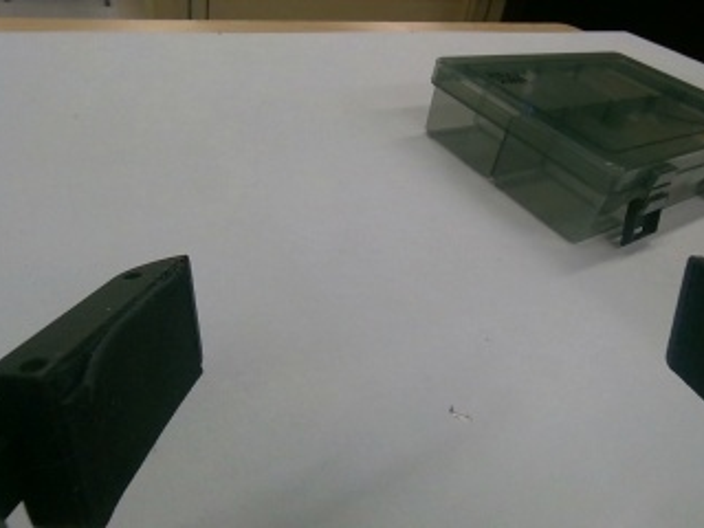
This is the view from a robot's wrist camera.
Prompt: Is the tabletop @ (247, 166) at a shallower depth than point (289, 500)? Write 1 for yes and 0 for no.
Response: 0

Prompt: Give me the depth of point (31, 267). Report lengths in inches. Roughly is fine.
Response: About 7 inches

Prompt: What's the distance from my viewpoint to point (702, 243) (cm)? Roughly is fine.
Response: About 26 centimeters

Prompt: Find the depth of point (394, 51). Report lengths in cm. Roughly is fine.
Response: About 43 centimeters

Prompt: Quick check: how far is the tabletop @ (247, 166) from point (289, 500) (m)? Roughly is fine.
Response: About 0.17 meters

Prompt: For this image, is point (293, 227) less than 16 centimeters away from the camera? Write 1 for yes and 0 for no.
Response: 0

